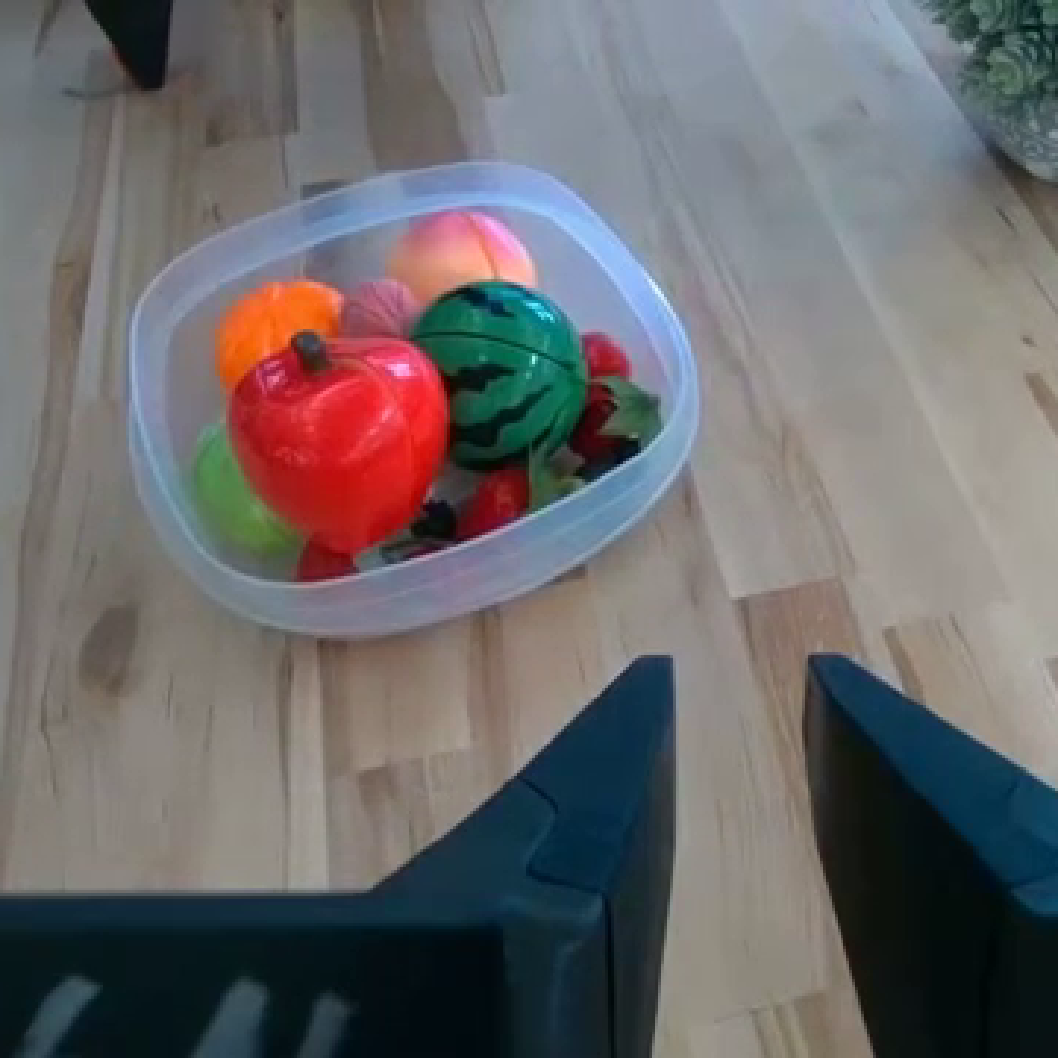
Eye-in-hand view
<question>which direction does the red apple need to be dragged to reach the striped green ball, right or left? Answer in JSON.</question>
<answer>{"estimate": "right"}</answer>
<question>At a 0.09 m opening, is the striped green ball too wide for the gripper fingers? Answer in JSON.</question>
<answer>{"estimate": false}</answer>
